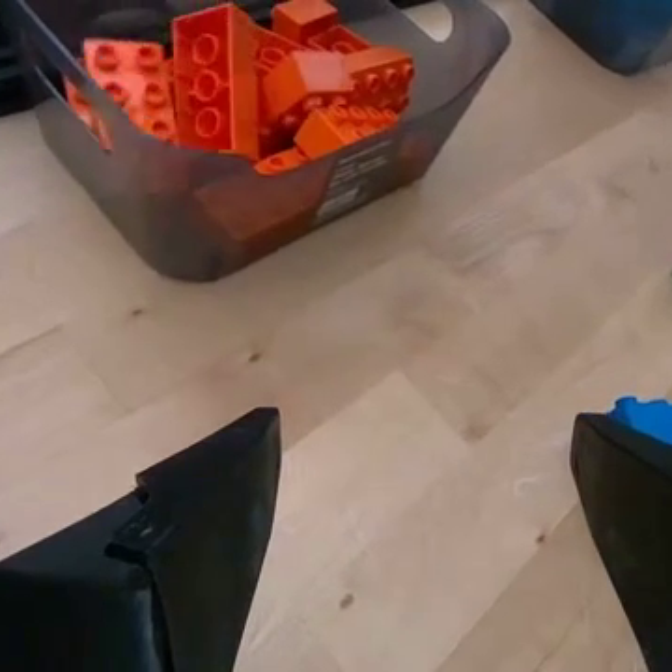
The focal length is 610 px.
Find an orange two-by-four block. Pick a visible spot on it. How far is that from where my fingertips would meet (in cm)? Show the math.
Where the fingertips would meet: at (428, 449), depth ≈ 11.0 cm
Orange two-by-four block: at (211, 30), depth ≈ 26.1 cm
Ahead = object depth - fingertip depth = 26.1 - 11.0 = 15.1 cm
Right of the fingertips ≈ -8.0 cm
Down from the fingertips ≈ -15.5 cm
Straight-line distance = sqrt(ahead^2 + right^2 + down^2) = sqrt(15.1^2 + (-8.0)^2 + (-15.5)^2) = 23.1 cm
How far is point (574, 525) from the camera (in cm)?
25.8
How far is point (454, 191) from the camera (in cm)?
34.9
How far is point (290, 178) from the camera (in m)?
0.24
